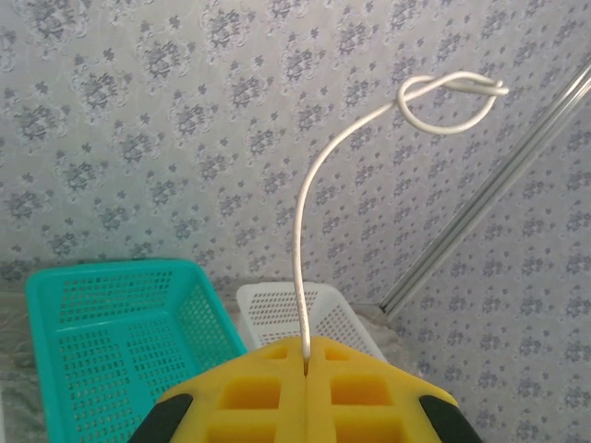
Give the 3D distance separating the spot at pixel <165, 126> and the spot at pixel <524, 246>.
784 mm
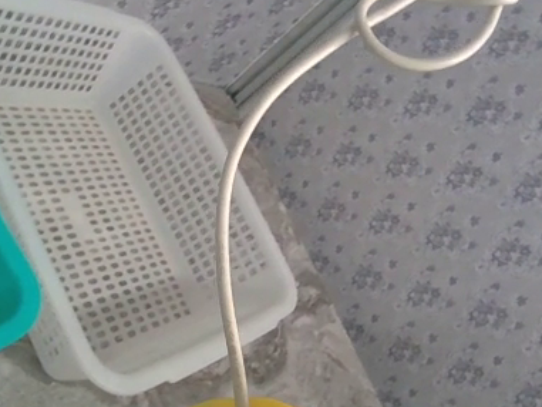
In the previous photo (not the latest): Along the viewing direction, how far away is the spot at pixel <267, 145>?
587 mm
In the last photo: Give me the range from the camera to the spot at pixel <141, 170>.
608 mm
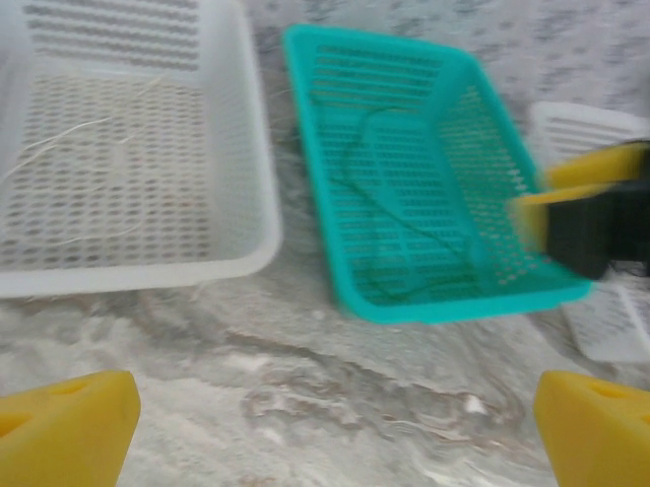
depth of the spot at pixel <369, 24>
508 mm
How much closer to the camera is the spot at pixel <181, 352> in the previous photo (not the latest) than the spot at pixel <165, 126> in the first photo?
105 mm
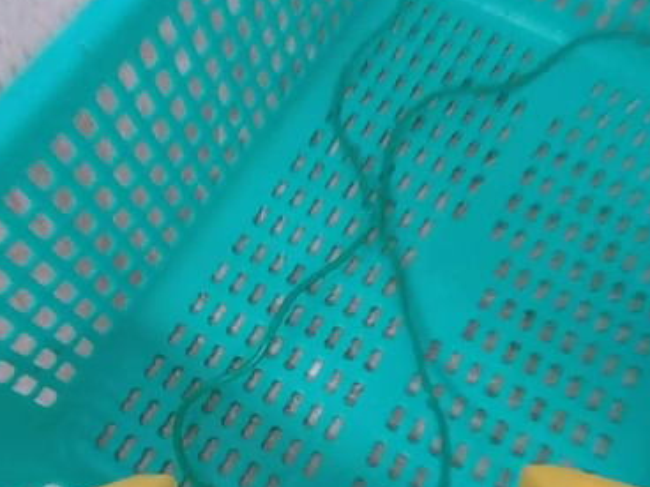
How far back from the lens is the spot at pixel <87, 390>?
260 mm
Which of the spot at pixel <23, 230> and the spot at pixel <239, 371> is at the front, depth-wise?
the spot at pixel <23, 230>
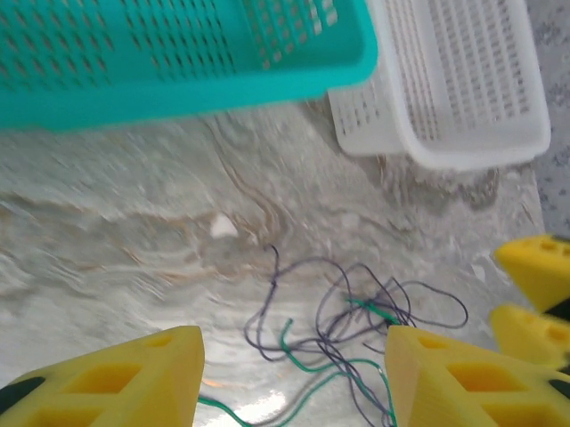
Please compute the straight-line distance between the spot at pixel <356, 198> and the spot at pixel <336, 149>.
53 mm
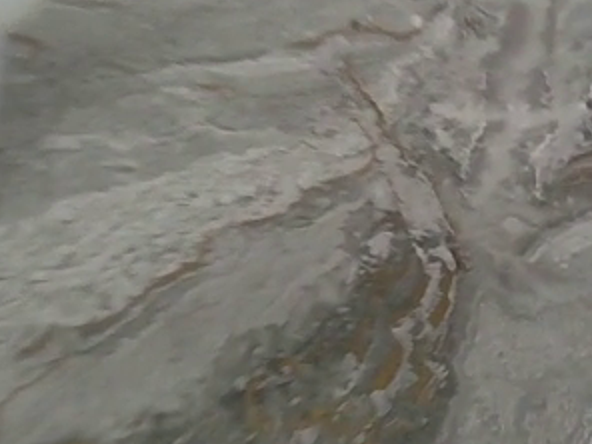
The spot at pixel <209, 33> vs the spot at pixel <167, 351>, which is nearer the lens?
the spot at pixel <167, 351>
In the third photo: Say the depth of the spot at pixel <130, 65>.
461 mm
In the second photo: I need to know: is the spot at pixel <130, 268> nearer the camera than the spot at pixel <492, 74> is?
yes
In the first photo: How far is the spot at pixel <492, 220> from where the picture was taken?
881 mm
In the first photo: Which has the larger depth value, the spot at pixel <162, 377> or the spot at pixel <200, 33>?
the spot at pixel <162, 377>
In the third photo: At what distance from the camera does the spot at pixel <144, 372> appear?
324 mm
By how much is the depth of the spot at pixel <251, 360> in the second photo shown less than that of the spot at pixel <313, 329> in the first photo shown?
210 mm
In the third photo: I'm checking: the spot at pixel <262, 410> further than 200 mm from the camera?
yes
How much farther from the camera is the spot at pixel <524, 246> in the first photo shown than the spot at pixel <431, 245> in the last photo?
599 mm
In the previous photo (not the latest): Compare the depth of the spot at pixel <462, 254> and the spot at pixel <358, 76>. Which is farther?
the spot at pixel <462, 254>
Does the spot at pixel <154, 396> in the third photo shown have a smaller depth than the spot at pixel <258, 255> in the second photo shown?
yes
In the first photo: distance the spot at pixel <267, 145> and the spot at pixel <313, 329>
440 mm
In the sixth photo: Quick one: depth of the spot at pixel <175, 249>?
207 mm
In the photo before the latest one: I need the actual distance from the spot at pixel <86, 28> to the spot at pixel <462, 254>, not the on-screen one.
448 mm
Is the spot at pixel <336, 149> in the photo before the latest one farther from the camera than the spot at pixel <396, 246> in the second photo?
no
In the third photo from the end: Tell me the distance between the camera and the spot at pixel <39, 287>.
222 mm
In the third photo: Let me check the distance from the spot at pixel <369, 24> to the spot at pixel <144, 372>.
474 mm
